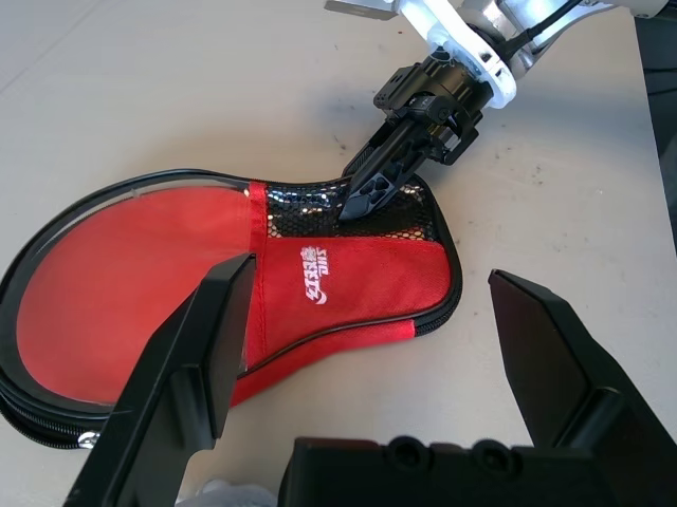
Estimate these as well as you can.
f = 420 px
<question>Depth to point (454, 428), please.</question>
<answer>Point (454, 428) sits about 217 mm away.</answer>
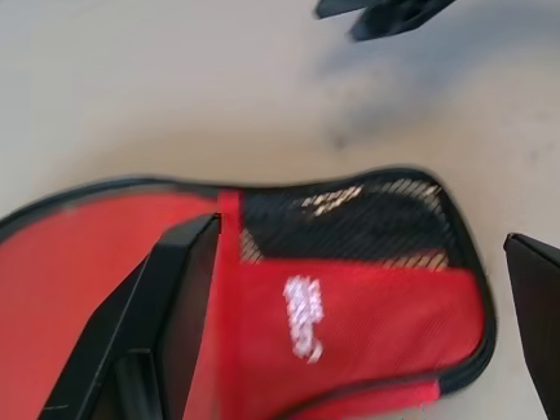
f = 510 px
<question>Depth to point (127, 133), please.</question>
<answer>Point (127, 133) sits about 352 mm away.</answer>
